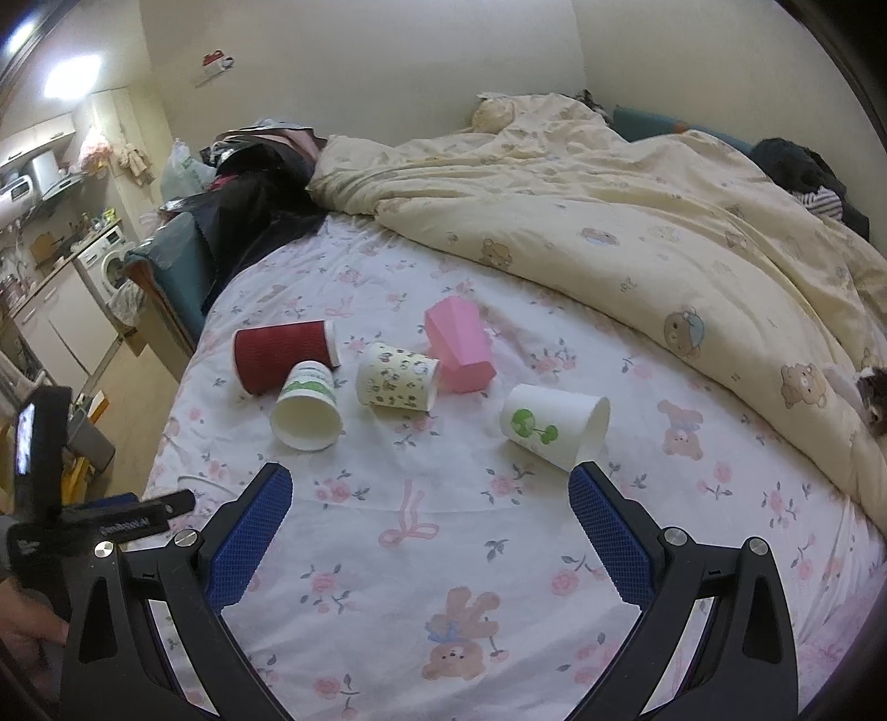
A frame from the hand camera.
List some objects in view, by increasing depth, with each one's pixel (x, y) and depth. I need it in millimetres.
white paper cup: [567, 430]; 239 mm
white paper cup: [305, 416]; 316 mm
white paper cup: [388, 376]; 322 mm
pink plastic cup: [455, 330]; 359 mm
red paper cup: [264, 358]; 368 mm
blue chair: [174, 268]; 473 mm
white plastic bag: [183, 176]; 793 mm

